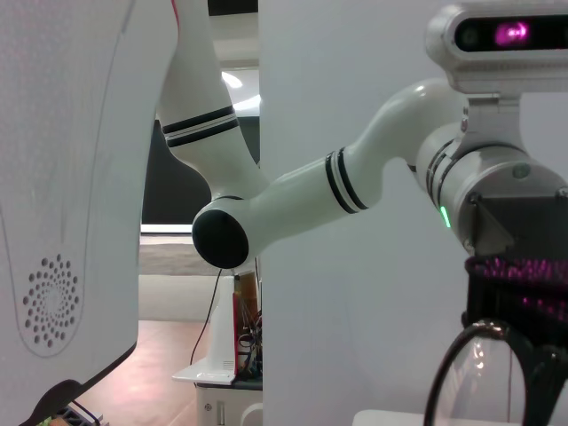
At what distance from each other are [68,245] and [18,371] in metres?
0.061

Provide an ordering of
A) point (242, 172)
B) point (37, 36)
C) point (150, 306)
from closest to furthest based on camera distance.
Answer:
point (37, 36) → point (242, 172) → point (150, 306)

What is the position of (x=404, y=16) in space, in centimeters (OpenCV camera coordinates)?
(15.9, -27.7, 75.5)

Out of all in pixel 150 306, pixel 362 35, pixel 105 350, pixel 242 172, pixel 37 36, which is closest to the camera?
pixel 37 36

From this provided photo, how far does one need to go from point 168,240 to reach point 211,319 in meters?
2.470

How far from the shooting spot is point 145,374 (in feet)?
8.088

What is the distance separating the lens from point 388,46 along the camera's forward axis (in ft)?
2.507

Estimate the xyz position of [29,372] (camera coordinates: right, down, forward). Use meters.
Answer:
(-0.112, 0.068, 0.234)

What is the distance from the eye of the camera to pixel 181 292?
10.949 feet

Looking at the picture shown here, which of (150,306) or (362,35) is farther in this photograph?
(150,306)

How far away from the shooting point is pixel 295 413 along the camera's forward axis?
0.883m

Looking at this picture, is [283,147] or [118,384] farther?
[118,384]

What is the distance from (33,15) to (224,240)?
11.83 inches

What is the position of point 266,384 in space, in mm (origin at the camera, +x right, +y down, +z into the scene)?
(-38, 279, 887)

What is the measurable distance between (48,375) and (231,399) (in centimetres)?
167.7

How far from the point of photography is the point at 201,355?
2107 mm

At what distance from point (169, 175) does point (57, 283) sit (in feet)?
13.458

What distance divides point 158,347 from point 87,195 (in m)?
2.660

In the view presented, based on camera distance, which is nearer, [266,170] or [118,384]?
[266,170]

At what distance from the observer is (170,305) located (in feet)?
10.844

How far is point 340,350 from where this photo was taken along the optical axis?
0.852 metres

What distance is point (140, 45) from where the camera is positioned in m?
0.331

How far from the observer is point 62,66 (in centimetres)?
24.9
